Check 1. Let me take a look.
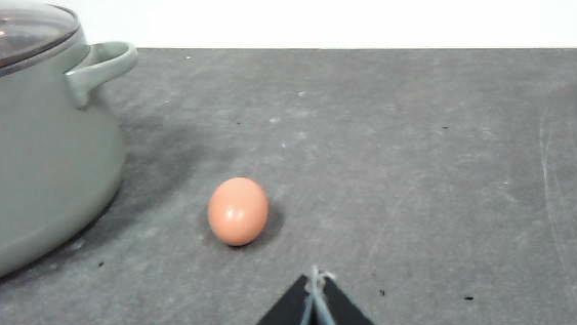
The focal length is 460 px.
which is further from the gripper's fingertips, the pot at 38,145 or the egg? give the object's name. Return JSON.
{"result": "pot"}

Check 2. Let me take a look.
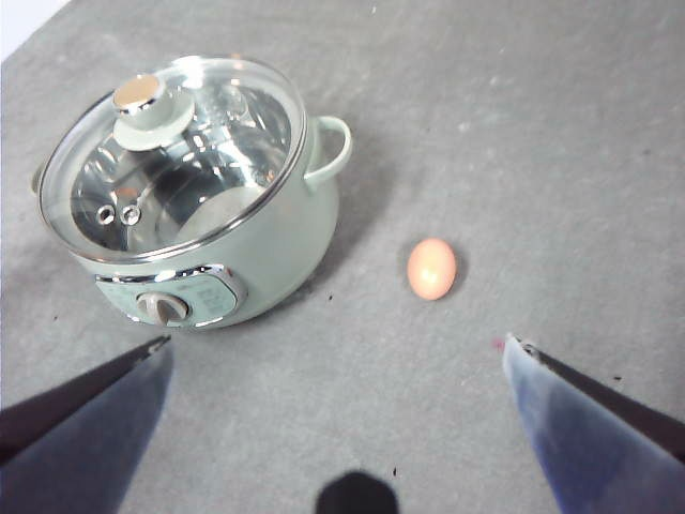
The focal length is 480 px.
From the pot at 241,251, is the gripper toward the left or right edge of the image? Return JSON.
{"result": "right"}

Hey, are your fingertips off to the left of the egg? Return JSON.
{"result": true}

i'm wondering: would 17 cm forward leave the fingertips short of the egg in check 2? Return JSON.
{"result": true}

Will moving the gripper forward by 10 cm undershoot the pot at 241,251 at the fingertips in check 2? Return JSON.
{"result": true}

